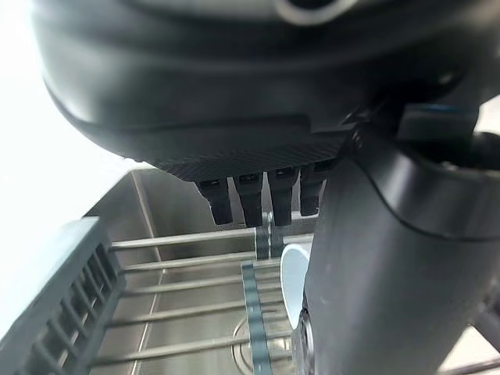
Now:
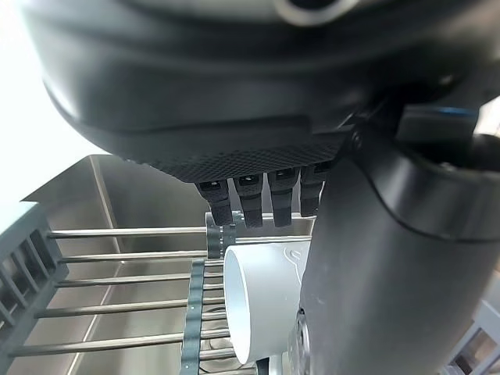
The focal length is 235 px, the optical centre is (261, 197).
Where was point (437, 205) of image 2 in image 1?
on the gripper
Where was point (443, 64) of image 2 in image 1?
on the gripper
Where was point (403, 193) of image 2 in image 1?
on the gripper
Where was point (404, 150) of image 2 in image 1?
on the gripper
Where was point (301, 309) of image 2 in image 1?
on the gripper
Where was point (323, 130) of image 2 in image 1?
on the gripper
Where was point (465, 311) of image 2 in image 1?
on the gripper
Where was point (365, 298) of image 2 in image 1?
on the gripper
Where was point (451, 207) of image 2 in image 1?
on the gripper
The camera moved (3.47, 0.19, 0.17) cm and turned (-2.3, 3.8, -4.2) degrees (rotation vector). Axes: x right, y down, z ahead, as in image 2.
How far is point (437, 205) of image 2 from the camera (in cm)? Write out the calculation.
In image 1: it moves with the camera, so can't triangulate
Depth by eye ≈ 4.1 cm
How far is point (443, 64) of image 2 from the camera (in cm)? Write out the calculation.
In image 1: it moves with the camera, so can't triangulate
Depth by eye ≈ 4.8 cm
